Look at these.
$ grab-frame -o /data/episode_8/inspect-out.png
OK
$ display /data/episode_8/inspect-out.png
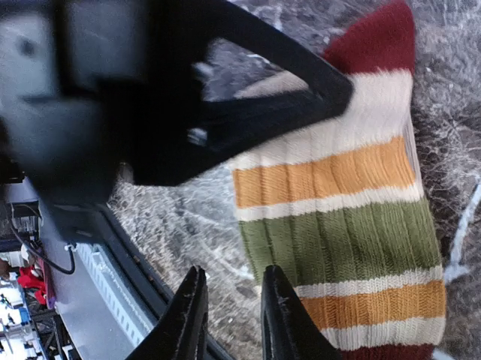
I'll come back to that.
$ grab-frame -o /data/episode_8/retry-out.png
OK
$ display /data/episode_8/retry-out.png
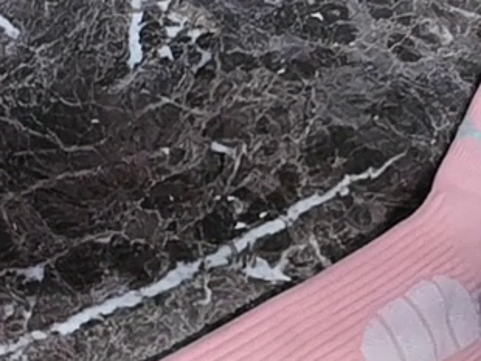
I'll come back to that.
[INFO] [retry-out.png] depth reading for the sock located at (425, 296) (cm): 22.4
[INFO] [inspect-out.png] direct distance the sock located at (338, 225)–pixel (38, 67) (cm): 11.4
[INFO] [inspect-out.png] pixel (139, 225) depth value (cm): 21.2
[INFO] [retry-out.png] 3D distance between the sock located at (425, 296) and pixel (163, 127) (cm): 13.7
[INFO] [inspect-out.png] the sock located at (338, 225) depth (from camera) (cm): 10.5
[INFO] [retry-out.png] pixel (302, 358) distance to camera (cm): 21.4
